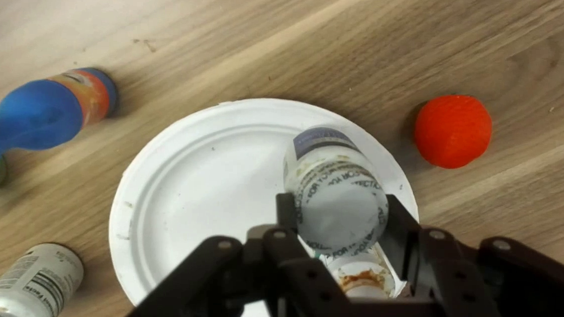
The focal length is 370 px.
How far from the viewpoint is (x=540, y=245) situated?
292mm

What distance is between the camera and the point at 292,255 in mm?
112

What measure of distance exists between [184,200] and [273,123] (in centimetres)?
9.1

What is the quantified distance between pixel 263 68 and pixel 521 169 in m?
0.197

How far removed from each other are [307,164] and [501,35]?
6.25 inches

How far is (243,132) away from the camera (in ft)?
0.762

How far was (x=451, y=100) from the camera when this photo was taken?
22.0 cm

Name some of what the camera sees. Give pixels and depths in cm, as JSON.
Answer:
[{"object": "white plate", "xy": [199, 195], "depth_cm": 26.2}]

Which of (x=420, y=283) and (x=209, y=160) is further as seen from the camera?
(x=209, y=160)

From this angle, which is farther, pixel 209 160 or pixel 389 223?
pixel 209 160

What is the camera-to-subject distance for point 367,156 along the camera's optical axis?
236 mm

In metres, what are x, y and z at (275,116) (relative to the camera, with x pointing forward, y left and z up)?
(0.225, 0.004, 0.026)

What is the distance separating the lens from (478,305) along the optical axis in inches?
3.39

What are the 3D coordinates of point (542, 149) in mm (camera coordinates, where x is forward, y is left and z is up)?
(262, -182, 6)

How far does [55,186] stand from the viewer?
0.841ft

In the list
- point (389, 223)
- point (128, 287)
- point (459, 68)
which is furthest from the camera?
point (128, 287)

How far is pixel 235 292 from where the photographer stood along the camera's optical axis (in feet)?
0.376

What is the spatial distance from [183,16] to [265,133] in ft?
0.282
